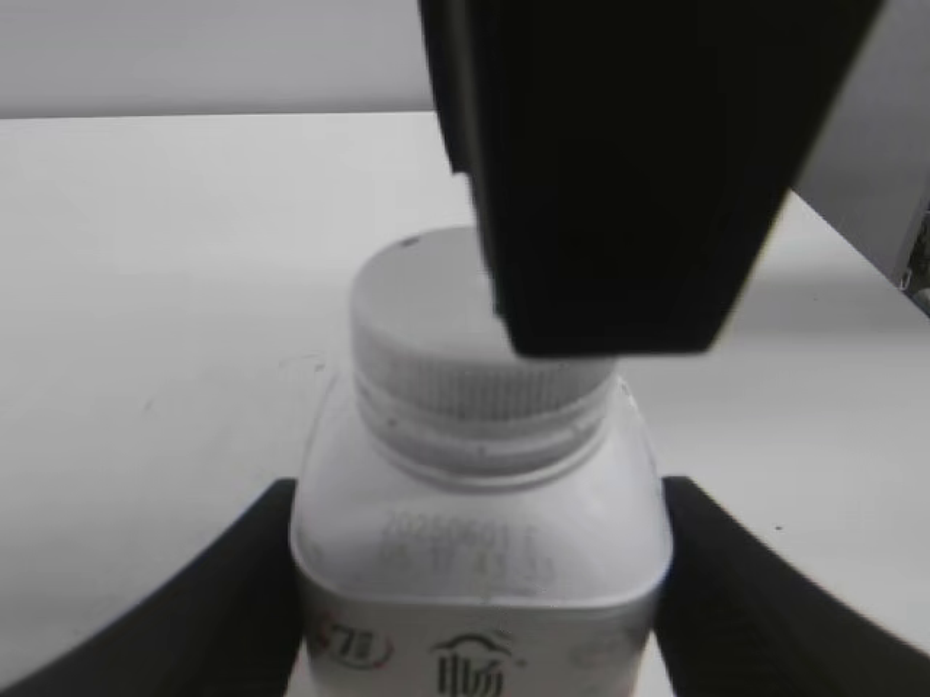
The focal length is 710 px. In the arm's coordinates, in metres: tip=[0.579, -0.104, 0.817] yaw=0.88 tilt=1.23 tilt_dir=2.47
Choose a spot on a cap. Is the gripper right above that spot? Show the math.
Cap: pixel (435, 341)
Going straight down, the gripper lands at: (481, 535)
Offset right in the image: about -0.004 m
Offset up in the image: about -0.001 m
Image right, in the arm's axes = (cos(yaw), sin(yaw)) = (cos(0.88), sin(0.88)) = (0.637, 0.771)
Image up, in the arm's axes = (-sin(yaw), cos(yaw)) = (-0.771, 0.637)
Move = offset right * image right + offset up * image up = -0.004 * (0.637, 0.771) + (-0.001) * (-0.771, 0.637) = (-0.002, -0.004) m
New position = tip + move = (0.579, -0.104) + (-0.002, -0.004) = (0.577, -0.108) m
Distance to move = sqrt((-0.002)^2 + (-0.004)^2) = 0.004 m
Lined up (within 0.02 m)? 0.004 < 0.02, so yes
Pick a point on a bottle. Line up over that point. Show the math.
Bottle: pixel (478, 559)
Going straight down, the gripper lands at: (481, 535)
Offset right in the image: about 0.001 m
Offset up in the image: about -0.016 m
Image right, in the arm's axes = (cos(yaw), sin(yaw)) = (cos(0.88), sin(0.88)) = (0.637, 0.771)
Image up, in the arm's axes = (-sin(yaw), cos(yaw)) = (-0.771, 0.637)
Move = offset right * image right + offset up * image up = 0.001 * (0.637, 0.771) + (-0.016) * (-0.771, 0.637) = (0.013, -0.009) m
New position = tip + move = (0.579, -0.104) + (0.013, -0.009) = (0.592, -0.113) m
Distance to move = sqrt(0.013^2 + (-0.009)^2) = 0.016 m
Lined up before moving (within 0.02 m)? 0.016 < 0.02, so yes
